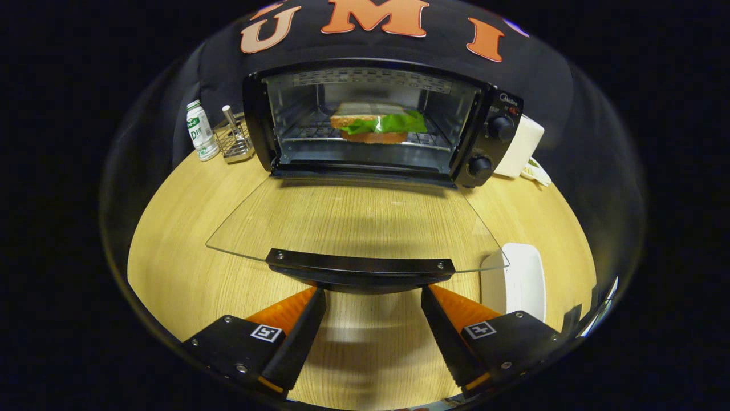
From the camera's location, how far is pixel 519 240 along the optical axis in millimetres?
211

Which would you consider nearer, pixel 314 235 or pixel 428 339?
pixel 428 339

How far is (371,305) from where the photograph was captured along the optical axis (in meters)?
0.16

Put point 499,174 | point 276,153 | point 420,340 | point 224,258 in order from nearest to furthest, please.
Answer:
point 420,340, point 224,258, point 276,153, point 499,174

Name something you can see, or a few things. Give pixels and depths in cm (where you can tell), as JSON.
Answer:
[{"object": "wooden table", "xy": [170, 250]}, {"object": "dark handle", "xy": [361, 268]}, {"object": "bottle", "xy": [201, 130]}, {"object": "sandwich", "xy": [374, 123]}, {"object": "white dish", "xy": [515, 282], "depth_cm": 12.1}]

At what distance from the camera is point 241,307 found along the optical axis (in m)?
0.14

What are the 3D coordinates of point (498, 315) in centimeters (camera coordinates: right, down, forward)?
(7.7, 7.1, 7.6)

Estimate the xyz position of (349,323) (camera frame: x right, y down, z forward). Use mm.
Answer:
(-20, 120, 148)

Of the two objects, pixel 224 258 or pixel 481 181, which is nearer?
pixel 224 258

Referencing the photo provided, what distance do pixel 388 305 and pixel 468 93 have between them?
0.28 metres

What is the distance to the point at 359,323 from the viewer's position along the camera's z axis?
147 mm

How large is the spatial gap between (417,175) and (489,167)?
10.1 centimetres

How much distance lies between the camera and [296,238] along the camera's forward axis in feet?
0.68

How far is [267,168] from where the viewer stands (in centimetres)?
23.3

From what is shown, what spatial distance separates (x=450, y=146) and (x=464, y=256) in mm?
164

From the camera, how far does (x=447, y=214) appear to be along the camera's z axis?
0.24 meters

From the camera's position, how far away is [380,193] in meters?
0.26

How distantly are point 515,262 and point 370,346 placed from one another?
0.547 feet
